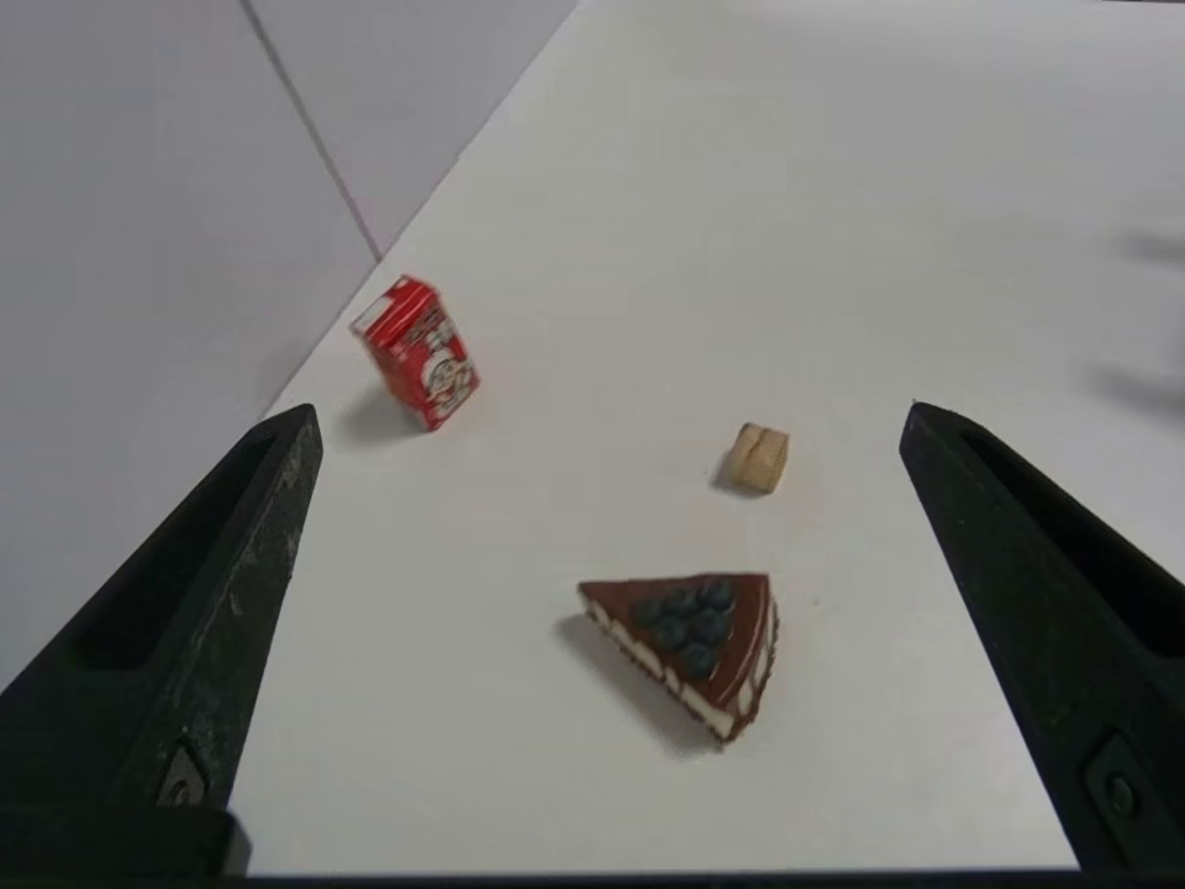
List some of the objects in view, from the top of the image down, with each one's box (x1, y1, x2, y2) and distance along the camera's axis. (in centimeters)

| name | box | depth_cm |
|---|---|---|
| red carton | [352, 277, 479, 431] | 46.7 |
| small wooden block | [725, 424, 789, 494] | 41.9 |
| chocolate cake slice | [579, 574, 778, 742] | 35.3 |

